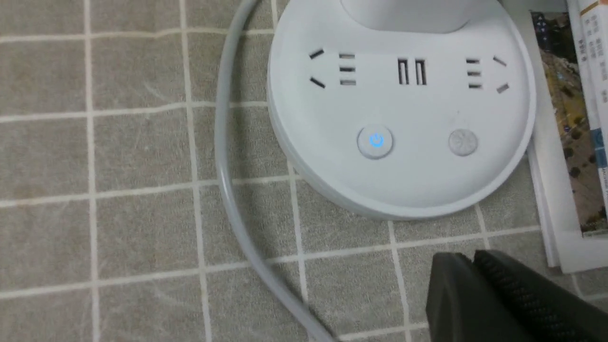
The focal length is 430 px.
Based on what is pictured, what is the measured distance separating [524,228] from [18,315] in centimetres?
24.6

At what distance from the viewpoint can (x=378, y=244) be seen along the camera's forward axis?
8.51 inches

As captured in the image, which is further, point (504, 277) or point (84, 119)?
point (84, 119)

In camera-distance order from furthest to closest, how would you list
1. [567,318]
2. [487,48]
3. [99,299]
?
1. [487,48]
2. [99,299]
3. [567,318]

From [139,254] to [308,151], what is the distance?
0.091 meters

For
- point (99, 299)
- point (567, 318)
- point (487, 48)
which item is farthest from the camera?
point (487, 48)

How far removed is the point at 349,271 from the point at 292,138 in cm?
7.2

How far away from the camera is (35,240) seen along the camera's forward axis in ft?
0.635

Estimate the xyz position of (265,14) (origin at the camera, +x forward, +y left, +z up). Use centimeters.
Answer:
(23.4, 2.2, 8.8)

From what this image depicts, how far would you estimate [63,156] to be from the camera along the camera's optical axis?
0.203m

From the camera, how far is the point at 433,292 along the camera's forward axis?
11.4cm

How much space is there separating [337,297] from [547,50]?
185mm

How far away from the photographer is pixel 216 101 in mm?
211

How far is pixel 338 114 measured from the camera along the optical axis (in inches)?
7.79

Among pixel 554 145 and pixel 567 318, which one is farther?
pixel 554 145

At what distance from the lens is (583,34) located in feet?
0.749

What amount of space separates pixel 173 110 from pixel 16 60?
78 millimetres

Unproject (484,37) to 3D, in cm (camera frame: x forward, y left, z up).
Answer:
(22.0, -9.1, 7.1)

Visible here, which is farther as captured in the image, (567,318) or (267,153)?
(267,153)

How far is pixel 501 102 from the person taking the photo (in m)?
0.214

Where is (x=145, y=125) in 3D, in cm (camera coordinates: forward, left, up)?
(21.2, 7.9, 2.5)

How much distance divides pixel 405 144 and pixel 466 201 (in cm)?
3.9

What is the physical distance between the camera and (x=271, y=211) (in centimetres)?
21.3
